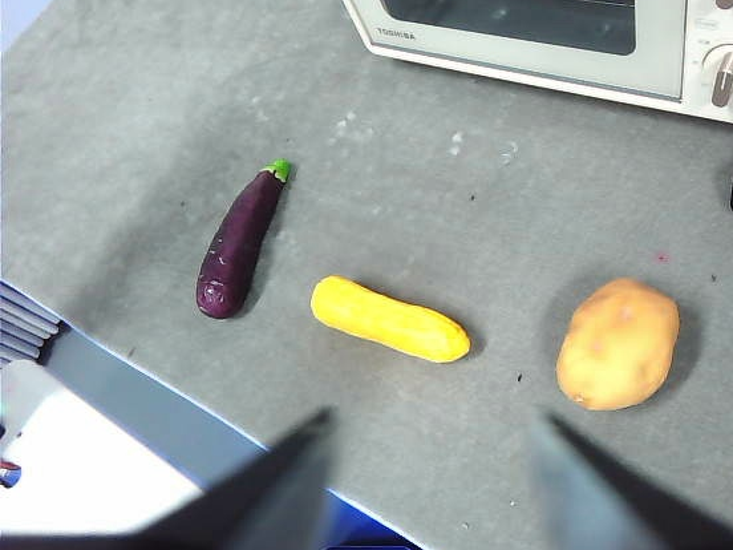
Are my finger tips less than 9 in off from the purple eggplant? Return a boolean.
false
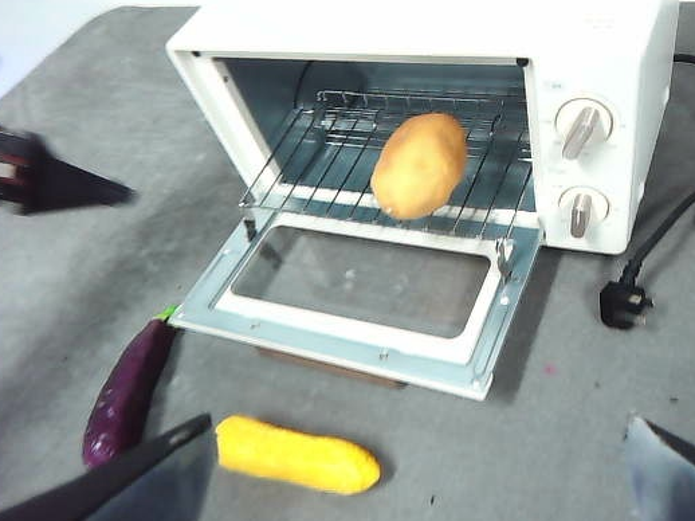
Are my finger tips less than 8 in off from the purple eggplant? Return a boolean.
false
